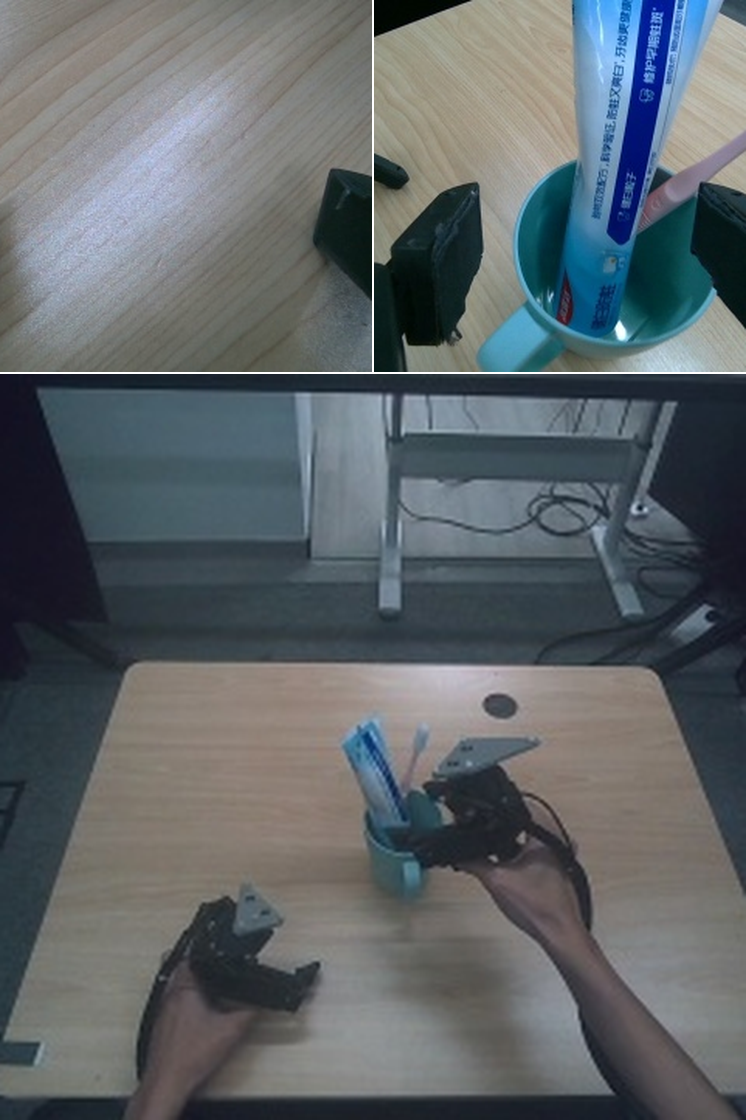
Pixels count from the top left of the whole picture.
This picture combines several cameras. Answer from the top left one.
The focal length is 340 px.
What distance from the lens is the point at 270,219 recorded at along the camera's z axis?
4.21 inches

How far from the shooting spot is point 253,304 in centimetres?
9.7

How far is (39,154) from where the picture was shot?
0.102 meters

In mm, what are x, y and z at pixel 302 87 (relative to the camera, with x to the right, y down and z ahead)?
(41, -36, 129)

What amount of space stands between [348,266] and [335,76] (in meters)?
0.078

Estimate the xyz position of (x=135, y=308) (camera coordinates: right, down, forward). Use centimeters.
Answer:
(-1.4, 3.3, 9.0)

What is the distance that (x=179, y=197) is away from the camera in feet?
0.344

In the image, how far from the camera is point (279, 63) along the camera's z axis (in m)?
0.132

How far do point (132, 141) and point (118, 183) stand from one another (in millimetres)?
16

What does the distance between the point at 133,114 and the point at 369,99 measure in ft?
0.278

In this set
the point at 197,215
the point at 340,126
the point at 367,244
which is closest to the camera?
the point at 367,244

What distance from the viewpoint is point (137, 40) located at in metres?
0.126

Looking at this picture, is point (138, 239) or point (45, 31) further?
point (45, 31)

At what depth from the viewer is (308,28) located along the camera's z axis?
0.464ft

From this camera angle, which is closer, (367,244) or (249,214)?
(367,244)

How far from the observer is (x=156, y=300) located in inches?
3.63

